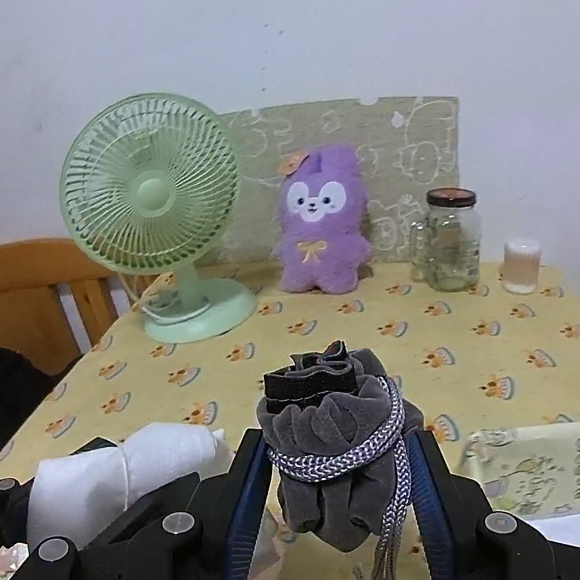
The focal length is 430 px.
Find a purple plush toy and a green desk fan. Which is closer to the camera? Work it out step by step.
Purple plush toy: pixel (320, 249), depth ≈ 60.3 cm
Green desk fan: pixel (148, 184), depth ≈ 40.2 cm
Compare the depths: 40.2 < 60.3
Answer: green desk fan
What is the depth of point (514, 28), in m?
0.486
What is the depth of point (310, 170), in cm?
61.2
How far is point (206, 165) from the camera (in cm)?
43.6
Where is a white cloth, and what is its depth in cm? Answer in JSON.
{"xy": [79, 492], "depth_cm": 10.0}
